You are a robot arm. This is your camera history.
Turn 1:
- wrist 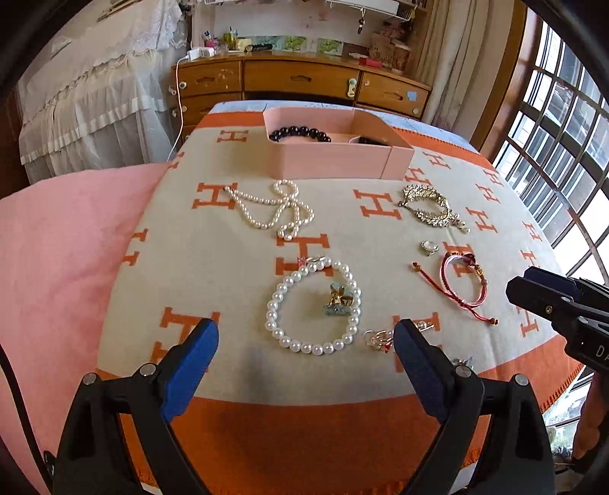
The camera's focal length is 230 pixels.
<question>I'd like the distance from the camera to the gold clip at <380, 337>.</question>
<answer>6.2 inches.</answer>
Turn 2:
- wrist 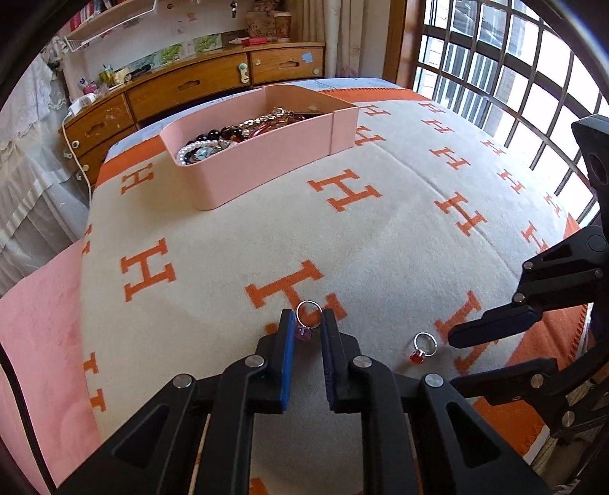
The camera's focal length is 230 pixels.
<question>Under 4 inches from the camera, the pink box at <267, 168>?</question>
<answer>No.</answer>
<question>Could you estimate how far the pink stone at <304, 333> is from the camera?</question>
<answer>4.9 inches.</answer>
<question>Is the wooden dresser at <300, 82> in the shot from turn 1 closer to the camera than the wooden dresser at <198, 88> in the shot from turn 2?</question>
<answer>No.</answer>
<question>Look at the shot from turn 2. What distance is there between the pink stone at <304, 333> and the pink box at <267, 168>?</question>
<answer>5.3 inches.</answer>
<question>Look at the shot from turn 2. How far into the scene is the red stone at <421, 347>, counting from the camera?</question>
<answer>4.7 inches.</answer>
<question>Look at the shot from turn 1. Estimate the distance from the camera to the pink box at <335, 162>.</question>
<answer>9.6 inches.</answer>
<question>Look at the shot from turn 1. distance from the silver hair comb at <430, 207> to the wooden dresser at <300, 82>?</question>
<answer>34.9 inches.</answer>
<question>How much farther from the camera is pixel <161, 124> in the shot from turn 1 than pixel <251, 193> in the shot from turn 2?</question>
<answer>26.7 inches.</answer>
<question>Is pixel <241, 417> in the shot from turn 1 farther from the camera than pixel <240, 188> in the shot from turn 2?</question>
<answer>No.</answer>
